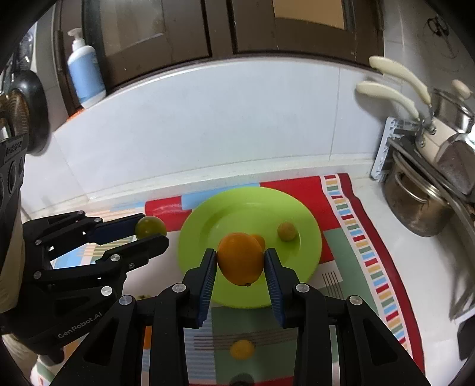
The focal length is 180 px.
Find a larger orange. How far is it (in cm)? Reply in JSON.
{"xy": [240, 259], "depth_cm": 10.9}
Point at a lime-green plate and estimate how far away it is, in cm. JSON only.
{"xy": [308, 237], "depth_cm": 25.9}
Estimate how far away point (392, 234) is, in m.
0.252
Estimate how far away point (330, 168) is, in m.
0.346
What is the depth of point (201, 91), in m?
0.241
